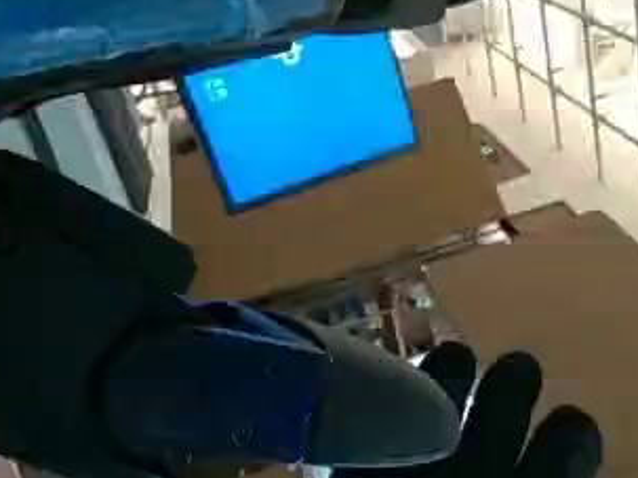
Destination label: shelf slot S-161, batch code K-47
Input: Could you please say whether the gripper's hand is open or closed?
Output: The hand appears to be open, with its thumb and fingers apart and nothing held between them.
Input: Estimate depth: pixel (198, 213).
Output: Its depth is about 3.87 m.
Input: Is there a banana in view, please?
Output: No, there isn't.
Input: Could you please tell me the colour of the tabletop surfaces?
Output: Brown
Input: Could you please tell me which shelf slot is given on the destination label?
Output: S-161
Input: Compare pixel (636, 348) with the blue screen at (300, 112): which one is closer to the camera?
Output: The blue screen at (300, 112), it seems.
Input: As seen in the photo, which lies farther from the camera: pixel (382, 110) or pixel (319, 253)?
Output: Pixel (319, 253) is deeper.
